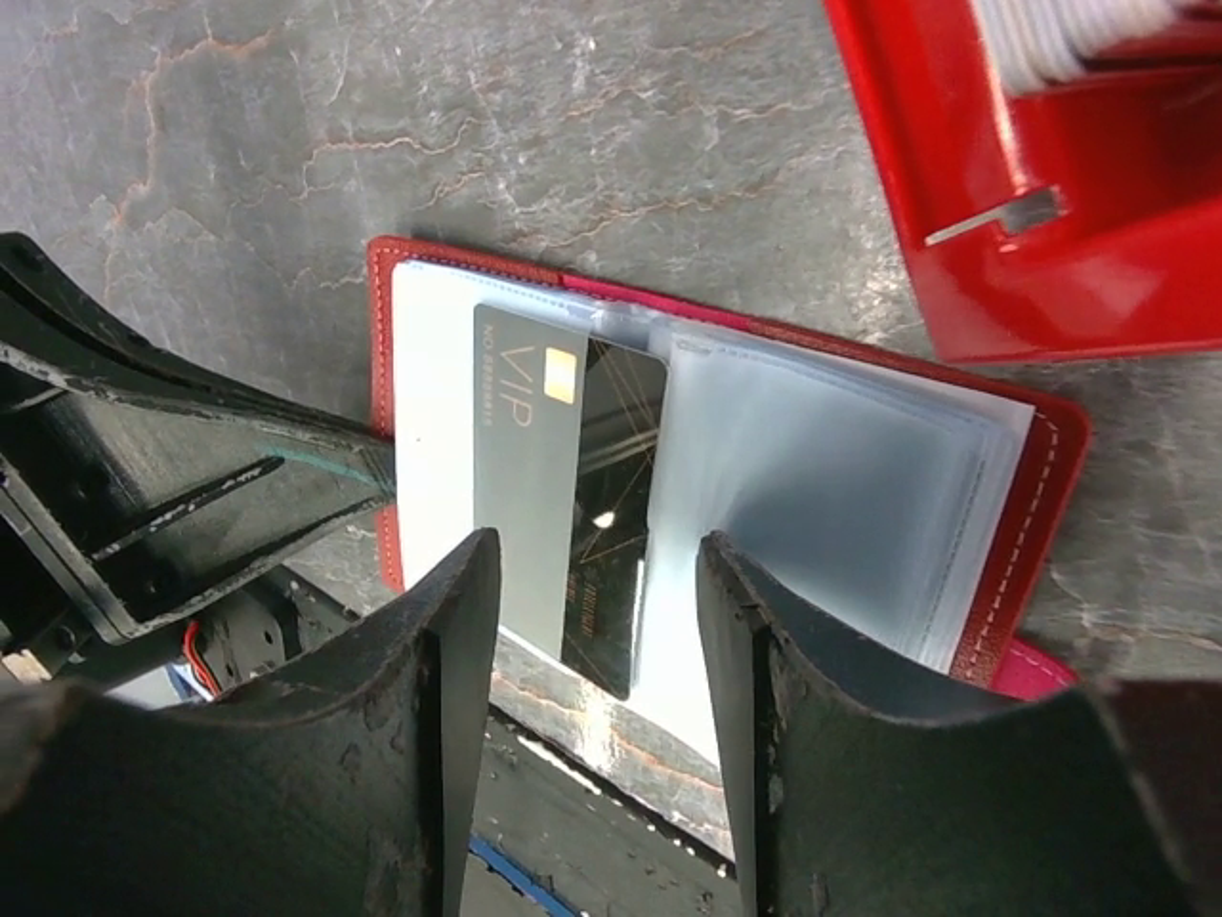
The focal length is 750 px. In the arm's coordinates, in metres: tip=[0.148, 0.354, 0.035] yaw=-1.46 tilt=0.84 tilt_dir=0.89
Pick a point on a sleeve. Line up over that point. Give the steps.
Sleeve: pixel (841, 480)
Where the gripper would land: (639, 526)
Gap right in the image: about 0.042 m
Gap up in the image: about 0.018 m
Image right, in the arm's axes = (cos(yaw), sin(yaw)) = (cos(-1.46), sin(-1.46)) = (0.111, -0.994)
Image up, in the arm's axes = (-sin(yaw), cos(yaw)) = (0.994, 0.111)
Move = gap right * image right + gap up * image up = 0.042 * (0.111, -0.994) + 0.018 * (0.994, 0.111) = (0.023, -0.040) m
Target = tip + move = (0.148, 0.354) + (0.023, -0.040) = (0.171, 0.314) m
Distance to move = sqrt(0.023^2 + (-0.040)^2) = 0.046 m
Lined up before the move (within 0.02 m)? 0.046 >= 0.02, so no
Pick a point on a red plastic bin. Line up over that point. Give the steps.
Red plastic bin: pixel (1070, 287)
Where the gripper would land: (639, 526)
Gap right in the image: about 0.077 m
Gap up in the image: about 0.058 m
Image right, in the arm's axes = (cos(yaw), sin(yaw)) = (cos(-1.46), sin(-1.46)) = (0.111, -0.994)
Image up, in the arm's axes = (-sin(yaw), cos(yaw)) = (0.994, 0.111)
Move = gap right * image right + gap up * image up = 0.077 * (0.111, -0.994) + 0.058 * (0.994, 0.111) = (0.066, -0.070) m
Target = tip + move = (0.148, 0.354) + (0.066, -0.070) = (0.214, 0.284) m
Distance to move = sqrt(0.066^2 + (-0.070)^2) = 0.096 m
Lined up before the move (within 0.02 m)? 0.096 >= 0.02, so no
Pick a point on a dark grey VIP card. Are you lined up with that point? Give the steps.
Dark grey VIP card: pixel (564, 461)
Where the gripper would land: (639, 526)
Gap right in the image: about -0.019 m
Gap up in the image: about 0.011 m
Image right, in the arm's axes = (cos(yaw), sin(yaw)) = (cos(-1.46), sin(-1.46)) = (0.111, -0.994)
Image up, in the arm's axes = (-sin(yaw), cos(yaw)) = (0.994, 0.111)
Move = gap right * image right + gap up * image up = -0.019 * (0.111, -0.994) + 0.011 * (0.994, 0.111) = (0.009, 0.020) m
Target = tip + move = (0.148, 0.354) + (0.009, 0.020) = (0.157, 0.374) m
Distance to move = sqrt(0.009^2 + 0.020^2) = 0.022 m
Lined up (within 0.02 m)? 0.022 >= 0.02, so no
